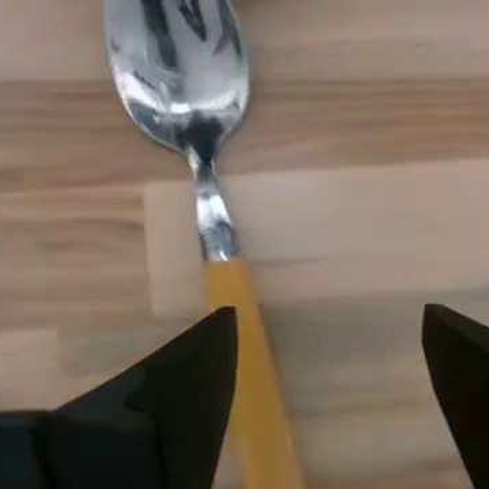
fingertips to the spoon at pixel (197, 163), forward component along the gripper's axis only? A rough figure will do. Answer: 5 centimetres.
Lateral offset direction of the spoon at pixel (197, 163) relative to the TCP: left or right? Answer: Left.
